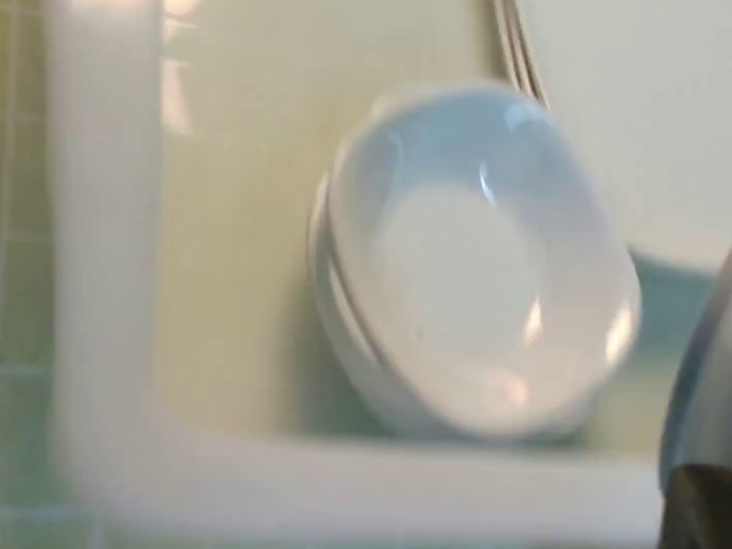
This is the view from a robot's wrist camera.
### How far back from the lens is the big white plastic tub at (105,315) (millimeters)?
224 mm

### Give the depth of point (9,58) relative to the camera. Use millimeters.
389 mm

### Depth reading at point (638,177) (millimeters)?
457 mm

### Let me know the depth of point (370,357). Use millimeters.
337 mm

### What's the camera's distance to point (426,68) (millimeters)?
463 mm

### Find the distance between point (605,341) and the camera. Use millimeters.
362 mm

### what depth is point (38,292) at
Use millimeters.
360 mm

